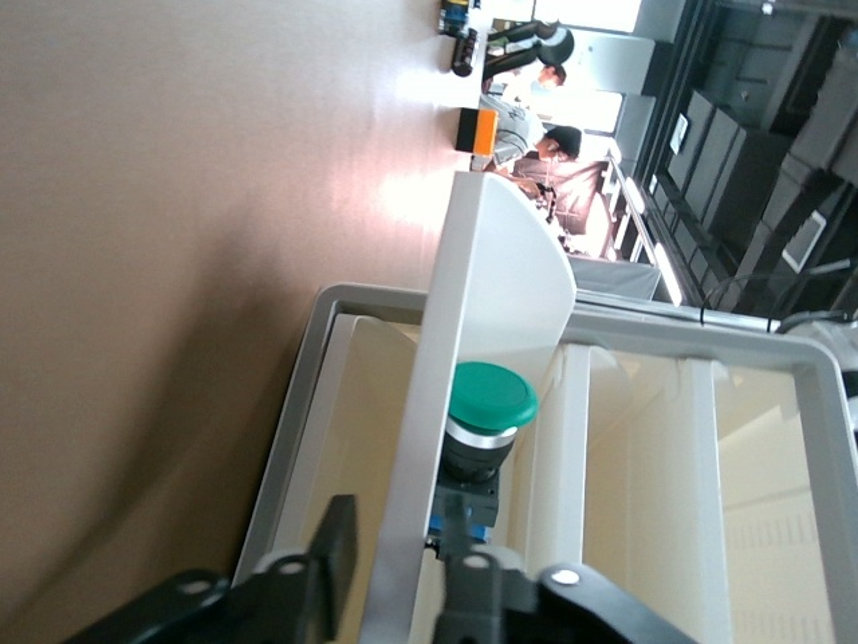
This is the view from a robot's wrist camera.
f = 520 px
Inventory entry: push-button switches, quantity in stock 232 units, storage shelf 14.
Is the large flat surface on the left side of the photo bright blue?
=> No, it is brownish.
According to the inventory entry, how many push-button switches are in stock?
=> There are 232 units in stock.
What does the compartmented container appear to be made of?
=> The container appears to be made of plastic.
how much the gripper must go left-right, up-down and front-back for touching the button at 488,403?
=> The move is 0.030m right, 0.034m up and 0.020m forward.
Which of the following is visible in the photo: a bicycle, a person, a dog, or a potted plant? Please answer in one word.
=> Person
